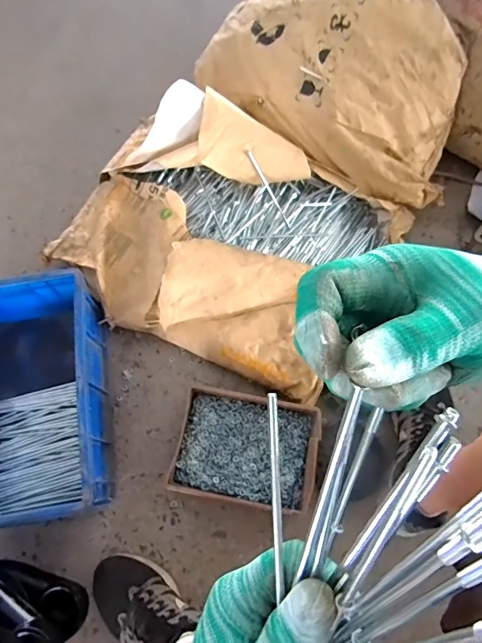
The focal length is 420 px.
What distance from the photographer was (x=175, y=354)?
0.833m

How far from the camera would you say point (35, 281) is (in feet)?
2.421

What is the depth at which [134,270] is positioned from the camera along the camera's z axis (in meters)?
0.827

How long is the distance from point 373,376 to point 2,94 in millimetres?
1265

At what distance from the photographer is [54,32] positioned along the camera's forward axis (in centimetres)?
111.4

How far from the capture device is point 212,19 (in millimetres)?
1075

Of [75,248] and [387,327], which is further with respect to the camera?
[75,248]

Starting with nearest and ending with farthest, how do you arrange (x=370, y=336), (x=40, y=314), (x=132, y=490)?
(x=370, y=336)
(x=132, y=490)
(x=40, y=314)

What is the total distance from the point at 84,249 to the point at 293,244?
42.0cm

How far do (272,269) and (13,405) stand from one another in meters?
0.544

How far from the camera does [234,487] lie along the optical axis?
714mm

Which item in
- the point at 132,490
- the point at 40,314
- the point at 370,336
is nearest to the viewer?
the point at 370,336

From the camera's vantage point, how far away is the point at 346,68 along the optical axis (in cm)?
79.7

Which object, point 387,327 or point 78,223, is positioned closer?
point 387,327

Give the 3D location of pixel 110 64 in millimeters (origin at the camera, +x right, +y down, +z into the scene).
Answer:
(-352, -693, 1137)

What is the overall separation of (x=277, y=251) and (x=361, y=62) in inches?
14.96

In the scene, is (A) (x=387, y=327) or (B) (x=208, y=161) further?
(B) (x=208, y=161)

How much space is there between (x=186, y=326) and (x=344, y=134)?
476mm

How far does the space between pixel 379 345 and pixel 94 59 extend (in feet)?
4.090

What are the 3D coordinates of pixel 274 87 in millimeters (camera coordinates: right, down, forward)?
(67, -461, 832)

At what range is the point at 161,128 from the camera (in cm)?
79.7

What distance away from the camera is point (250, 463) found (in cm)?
73.7

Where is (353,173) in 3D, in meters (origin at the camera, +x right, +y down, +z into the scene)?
(0.227, -0.298, 0.851)
